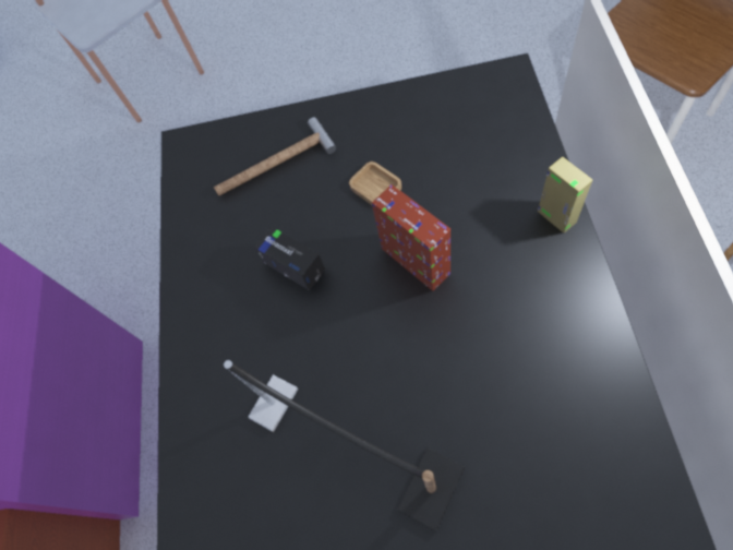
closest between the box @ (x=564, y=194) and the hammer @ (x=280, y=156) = box
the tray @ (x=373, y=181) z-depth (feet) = 4.7
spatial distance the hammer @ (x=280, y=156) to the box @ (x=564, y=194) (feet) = 2.3
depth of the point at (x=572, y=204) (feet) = 4.0
